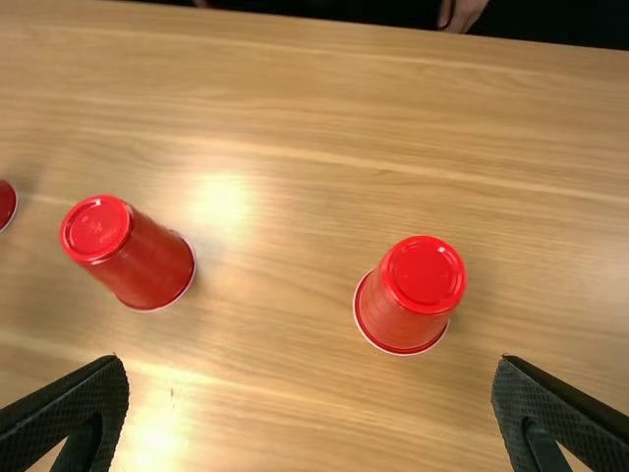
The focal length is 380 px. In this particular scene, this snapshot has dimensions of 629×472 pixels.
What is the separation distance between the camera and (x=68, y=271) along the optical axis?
0.43 metres

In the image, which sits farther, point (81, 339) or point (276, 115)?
point (276, 115)

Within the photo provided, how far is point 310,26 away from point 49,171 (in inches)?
15.95

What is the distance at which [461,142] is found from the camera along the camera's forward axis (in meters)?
0.46

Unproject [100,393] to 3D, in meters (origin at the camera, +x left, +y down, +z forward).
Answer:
(0.046, 0.035, 0.084)

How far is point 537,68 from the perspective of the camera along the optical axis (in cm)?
49.3

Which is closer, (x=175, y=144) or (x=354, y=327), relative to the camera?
(x=354, y=327)

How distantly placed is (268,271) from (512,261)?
258 millimetres

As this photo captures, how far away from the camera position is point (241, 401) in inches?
14.41

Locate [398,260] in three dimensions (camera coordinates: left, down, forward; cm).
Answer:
(-6.8, 1.7, 28.9)

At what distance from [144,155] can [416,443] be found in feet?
1.46

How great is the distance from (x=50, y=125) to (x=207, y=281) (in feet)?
1.07

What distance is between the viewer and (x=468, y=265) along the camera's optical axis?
0.40 metres

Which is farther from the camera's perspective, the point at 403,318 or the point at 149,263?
the point at 149,263

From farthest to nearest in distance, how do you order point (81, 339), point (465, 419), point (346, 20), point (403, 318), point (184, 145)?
point (346, 20)
point (184, 145)
point (81, 339)
point (465, 419)
point (403, 318)

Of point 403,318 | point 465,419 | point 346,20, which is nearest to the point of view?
point 403,318

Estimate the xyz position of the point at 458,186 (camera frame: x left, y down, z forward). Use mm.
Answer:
(-172, -59, 436)

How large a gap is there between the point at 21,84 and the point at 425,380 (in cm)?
66.0

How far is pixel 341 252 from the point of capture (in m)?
0.42

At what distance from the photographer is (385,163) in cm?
45.3

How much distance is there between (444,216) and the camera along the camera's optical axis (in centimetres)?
42.4

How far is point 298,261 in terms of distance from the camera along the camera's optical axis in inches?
16.36

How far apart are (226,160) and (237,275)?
14.9cm
